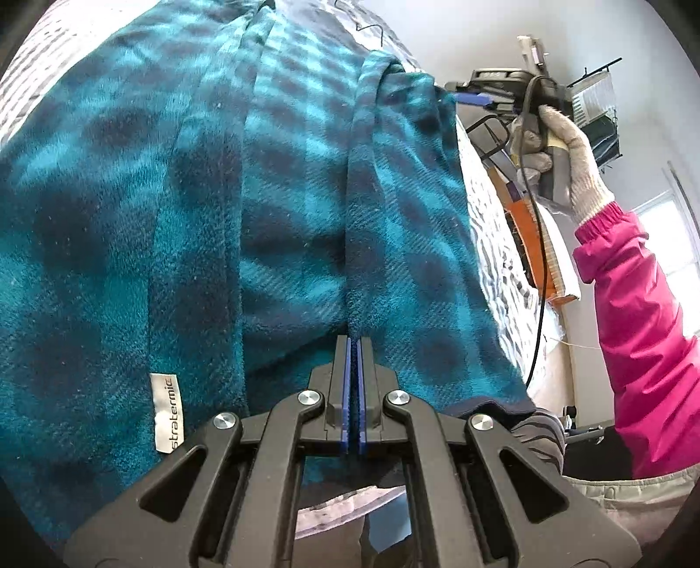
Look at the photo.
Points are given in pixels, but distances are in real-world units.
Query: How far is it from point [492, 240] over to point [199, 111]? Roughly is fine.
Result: 41 centimeters
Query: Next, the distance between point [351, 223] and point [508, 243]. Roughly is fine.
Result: 41 centimeters
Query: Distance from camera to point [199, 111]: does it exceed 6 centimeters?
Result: yes
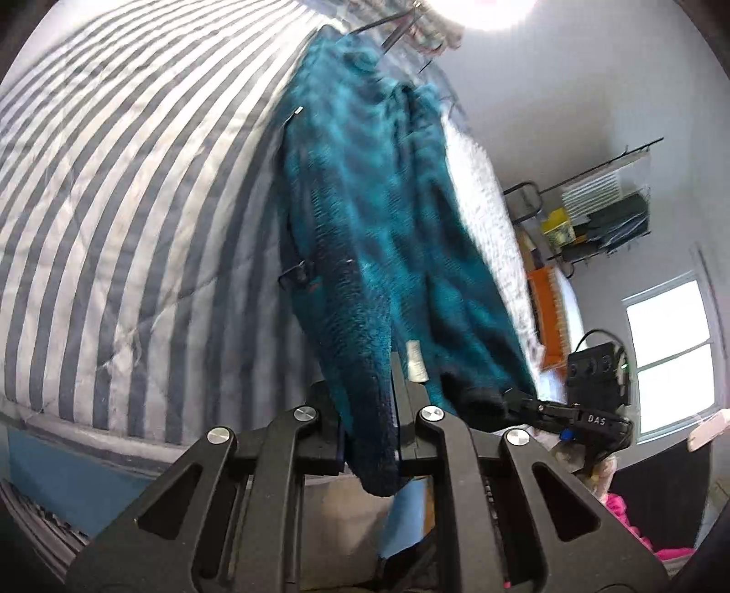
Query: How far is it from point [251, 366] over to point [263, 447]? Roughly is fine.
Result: 9 centimeters
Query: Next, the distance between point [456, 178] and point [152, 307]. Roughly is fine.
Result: 55 centimeters
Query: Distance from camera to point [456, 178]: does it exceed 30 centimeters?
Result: yes
